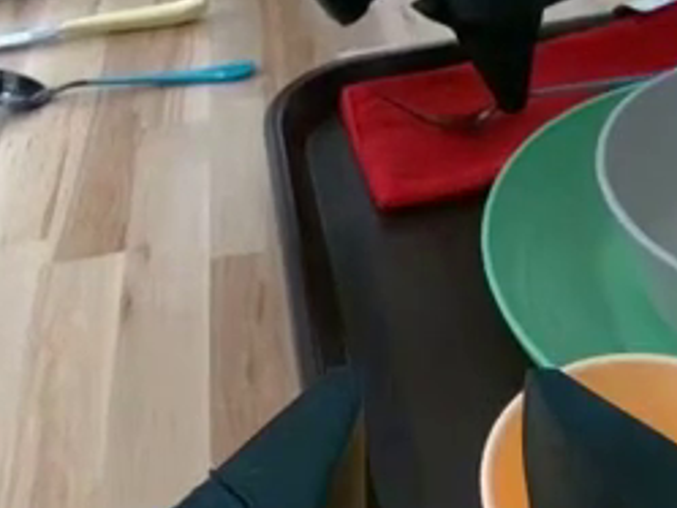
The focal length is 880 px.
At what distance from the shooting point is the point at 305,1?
0.67 m

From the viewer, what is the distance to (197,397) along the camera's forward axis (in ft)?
1.26

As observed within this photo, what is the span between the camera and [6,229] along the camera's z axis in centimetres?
49.8

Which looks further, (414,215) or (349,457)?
(414,215)

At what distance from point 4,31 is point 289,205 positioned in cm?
37.2

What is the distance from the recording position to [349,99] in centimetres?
52.1

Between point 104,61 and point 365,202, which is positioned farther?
point 104,61

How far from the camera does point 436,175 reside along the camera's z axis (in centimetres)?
46.4

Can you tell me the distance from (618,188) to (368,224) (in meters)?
0.14

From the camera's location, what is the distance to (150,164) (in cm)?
52.9

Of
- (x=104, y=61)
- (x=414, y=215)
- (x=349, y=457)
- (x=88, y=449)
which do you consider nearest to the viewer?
(x=349, y=457)

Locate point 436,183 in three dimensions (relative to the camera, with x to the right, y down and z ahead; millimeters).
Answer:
(51, -37, 457)

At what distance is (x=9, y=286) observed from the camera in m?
0.46

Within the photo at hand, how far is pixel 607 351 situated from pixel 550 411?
0.28 meters

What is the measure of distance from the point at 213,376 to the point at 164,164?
7.02 inches

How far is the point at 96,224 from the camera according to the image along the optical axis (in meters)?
0.49

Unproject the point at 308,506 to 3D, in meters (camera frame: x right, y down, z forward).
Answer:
(-0.002, 0.020, 0.070)

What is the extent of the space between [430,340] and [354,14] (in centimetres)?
16.5

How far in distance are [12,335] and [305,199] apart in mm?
160

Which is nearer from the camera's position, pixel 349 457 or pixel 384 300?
pixel 349 457

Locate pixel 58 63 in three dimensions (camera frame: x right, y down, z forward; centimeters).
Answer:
(-20.2, -13.8, 64.6)

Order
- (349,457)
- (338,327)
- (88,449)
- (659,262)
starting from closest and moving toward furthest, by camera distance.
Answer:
(349,457), (659,262), (88,449), (338,327)

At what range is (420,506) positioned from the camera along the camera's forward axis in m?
0.32
